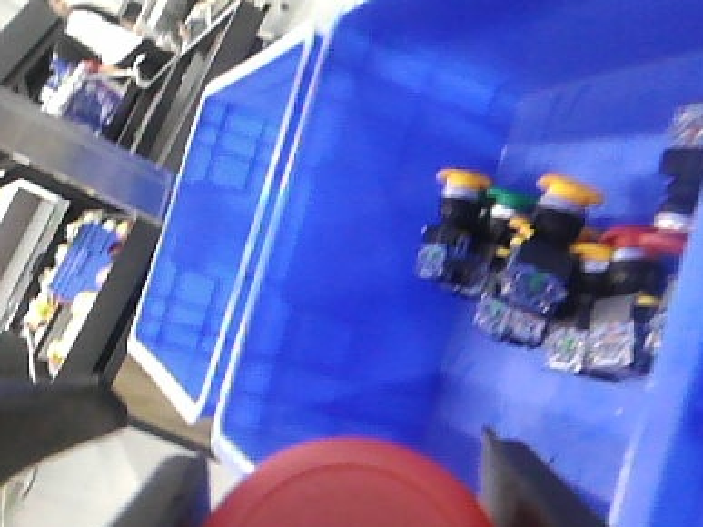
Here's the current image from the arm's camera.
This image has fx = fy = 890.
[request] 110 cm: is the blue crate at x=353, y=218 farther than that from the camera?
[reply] no
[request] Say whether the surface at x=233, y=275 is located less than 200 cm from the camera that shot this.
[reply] yes
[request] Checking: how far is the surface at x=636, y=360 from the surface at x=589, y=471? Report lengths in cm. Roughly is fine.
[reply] roughly 8 cm
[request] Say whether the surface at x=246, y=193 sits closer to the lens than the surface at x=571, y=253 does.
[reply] no
